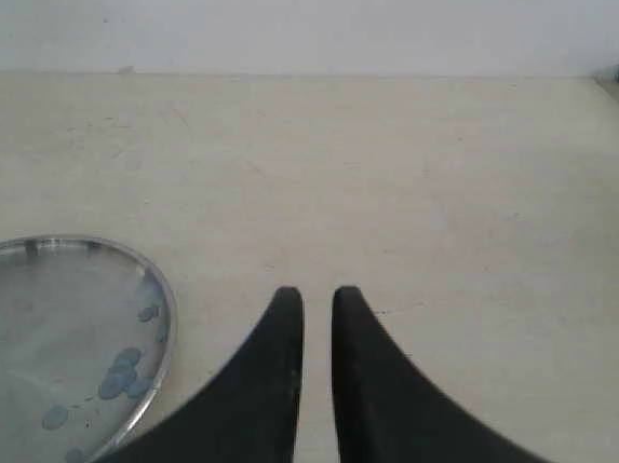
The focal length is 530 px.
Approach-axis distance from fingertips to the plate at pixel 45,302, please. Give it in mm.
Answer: 202 mm
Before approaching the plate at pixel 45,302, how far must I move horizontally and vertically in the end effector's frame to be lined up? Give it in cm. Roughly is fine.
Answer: Left: 18 cm, down: 12 cm
